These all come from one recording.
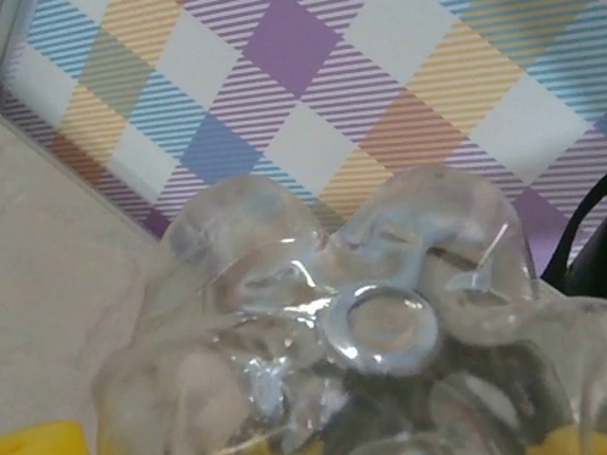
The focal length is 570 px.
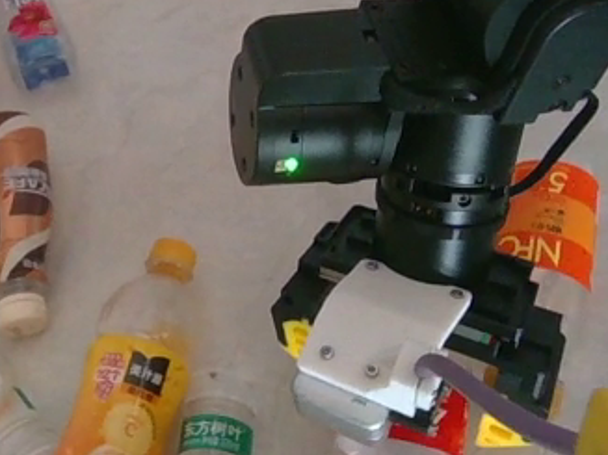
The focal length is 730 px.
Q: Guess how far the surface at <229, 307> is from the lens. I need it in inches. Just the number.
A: 19.3
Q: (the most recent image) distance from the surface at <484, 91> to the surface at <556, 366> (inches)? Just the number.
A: 5.5
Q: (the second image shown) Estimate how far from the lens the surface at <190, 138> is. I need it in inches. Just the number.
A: 22.7
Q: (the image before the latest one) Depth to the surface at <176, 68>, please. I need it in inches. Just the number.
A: 27.6
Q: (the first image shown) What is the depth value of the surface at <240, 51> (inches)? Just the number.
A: 26.3
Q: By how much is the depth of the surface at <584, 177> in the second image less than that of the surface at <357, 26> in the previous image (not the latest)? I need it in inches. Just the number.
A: 5.9
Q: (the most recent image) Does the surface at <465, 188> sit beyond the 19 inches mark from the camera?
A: No
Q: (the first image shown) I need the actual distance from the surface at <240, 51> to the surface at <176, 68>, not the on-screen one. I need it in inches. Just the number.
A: 3.6
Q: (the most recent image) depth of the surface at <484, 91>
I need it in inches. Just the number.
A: 10.7
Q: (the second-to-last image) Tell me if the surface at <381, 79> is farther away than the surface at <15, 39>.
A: No
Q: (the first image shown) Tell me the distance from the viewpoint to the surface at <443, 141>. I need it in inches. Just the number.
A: 25.0
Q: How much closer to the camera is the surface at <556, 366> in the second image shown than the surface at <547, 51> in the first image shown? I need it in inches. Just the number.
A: 8.7
